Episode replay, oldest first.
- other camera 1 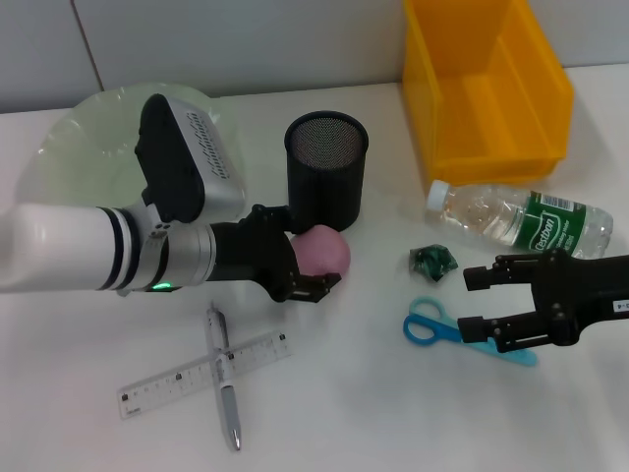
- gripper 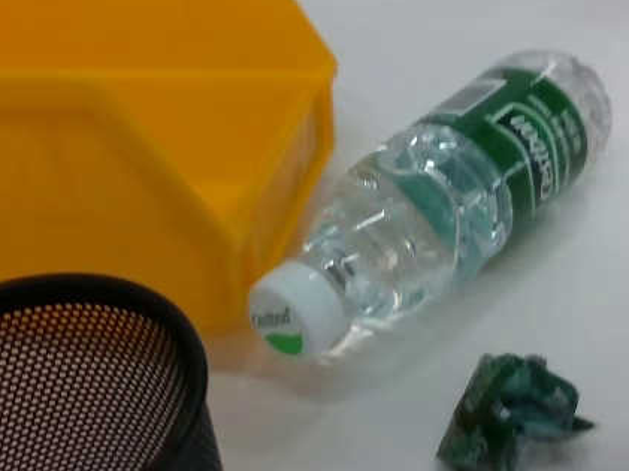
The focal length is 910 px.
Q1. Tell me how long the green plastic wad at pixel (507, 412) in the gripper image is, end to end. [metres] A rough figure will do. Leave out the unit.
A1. 0.04

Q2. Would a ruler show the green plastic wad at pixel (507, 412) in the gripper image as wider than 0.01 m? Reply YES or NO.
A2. YES

